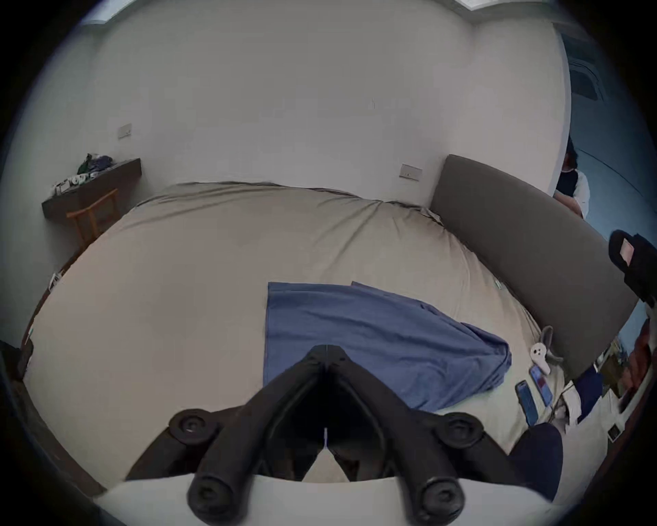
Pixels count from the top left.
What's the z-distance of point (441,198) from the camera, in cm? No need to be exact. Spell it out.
One hundred twenty-two centimetres
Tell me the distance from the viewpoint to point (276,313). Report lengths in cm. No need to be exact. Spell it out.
Forty-one centimetres
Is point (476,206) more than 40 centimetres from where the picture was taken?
Yes
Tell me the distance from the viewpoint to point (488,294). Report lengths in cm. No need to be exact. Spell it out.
Sixty-two centimetres
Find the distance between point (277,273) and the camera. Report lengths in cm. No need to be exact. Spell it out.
Fifty-two centimetres
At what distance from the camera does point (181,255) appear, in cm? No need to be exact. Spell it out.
Forty-nine centimetres
